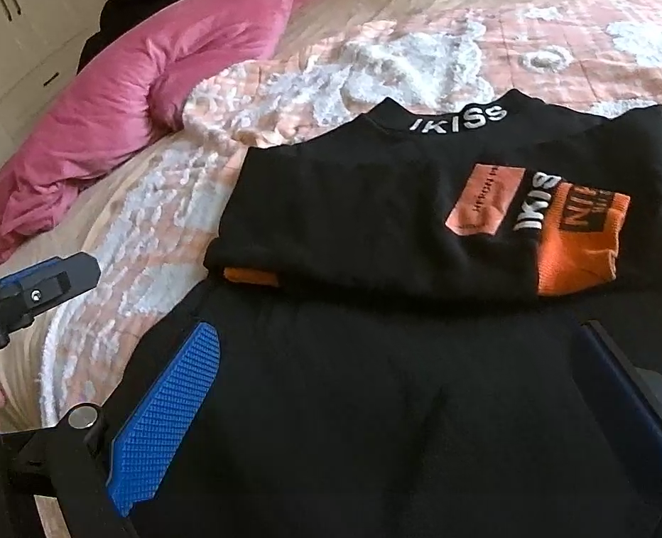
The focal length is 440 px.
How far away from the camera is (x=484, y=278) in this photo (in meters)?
0.248

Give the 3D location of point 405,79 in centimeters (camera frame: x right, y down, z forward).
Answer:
(8.7, -22.8, 48.4)

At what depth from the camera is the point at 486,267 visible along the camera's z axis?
25.3cm

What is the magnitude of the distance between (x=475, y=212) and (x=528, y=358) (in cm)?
11.8

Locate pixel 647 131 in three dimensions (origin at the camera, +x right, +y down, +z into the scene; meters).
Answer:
(0.237, -0.098, 0.253)

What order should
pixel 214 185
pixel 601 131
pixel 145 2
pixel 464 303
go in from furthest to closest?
1. pixel 145 2
2. pixel 214 185
3. pixel 601 131
4. pixel 464 303

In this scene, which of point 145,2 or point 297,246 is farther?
point 145,2

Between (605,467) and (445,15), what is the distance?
664 mm

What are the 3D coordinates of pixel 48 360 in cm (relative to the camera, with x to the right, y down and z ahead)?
(-31.9, 11.4, 41.0)

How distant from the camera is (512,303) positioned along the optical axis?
242mm

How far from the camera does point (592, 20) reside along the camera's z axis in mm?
439

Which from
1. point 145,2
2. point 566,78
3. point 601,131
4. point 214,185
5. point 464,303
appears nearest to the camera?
point 464,303

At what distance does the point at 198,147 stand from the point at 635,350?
1.898ft

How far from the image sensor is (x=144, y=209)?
0.530 metres

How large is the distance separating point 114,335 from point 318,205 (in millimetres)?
235

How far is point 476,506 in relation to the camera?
18.3 cm

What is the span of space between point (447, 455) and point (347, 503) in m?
0.060

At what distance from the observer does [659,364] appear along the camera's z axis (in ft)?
0.576

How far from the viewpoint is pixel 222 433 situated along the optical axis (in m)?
0.262

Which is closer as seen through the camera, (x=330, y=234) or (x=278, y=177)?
(x=330, y=234)

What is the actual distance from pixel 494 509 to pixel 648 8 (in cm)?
64.6

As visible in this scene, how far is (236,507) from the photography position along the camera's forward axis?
9.20 inches

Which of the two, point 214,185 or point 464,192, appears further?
point 214,185
